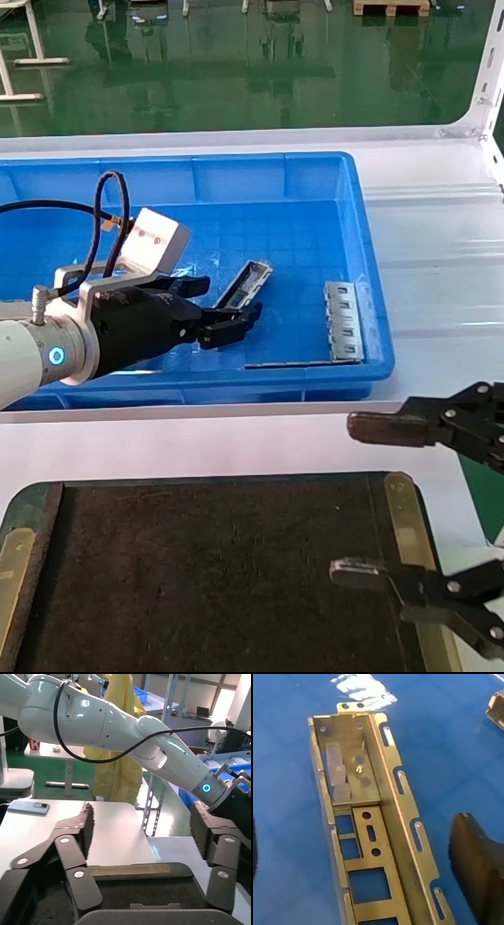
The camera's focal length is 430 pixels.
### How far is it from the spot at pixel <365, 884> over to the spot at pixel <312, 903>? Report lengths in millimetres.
24 millimeters

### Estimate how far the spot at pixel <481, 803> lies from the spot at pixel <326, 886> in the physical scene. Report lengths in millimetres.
91 millimeters

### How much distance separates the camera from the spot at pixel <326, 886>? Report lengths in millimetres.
188 millimeters

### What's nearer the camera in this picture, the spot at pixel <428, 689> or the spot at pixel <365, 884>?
the spot at pixel <365, 884>

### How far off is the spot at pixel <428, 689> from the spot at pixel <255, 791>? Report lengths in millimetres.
128 millimeters

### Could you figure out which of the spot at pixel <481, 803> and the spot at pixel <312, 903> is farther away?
the spot at pixel <481, 803>

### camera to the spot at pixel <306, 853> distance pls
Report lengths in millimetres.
196 millimeters

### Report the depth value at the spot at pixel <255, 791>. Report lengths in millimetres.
211 millimeters

